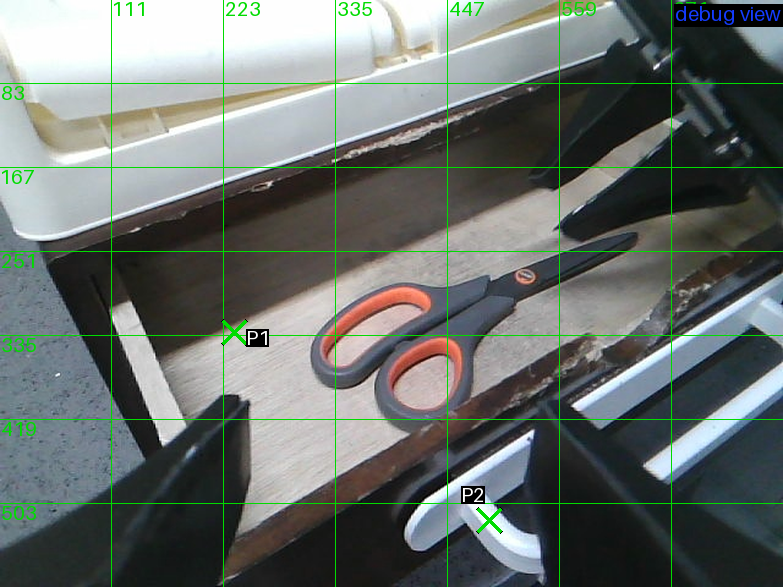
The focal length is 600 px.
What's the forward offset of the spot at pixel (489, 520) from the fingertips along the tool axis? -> 0.050 m
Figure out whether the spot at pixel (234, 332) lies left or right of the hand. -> Left
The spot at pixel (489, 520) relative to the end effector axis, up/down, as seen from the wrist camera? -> 0.066 m down
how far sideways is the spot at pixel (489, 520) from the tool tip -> 0.031 m right
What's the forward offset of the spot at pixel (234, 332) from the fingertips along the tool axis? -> 0.184 m
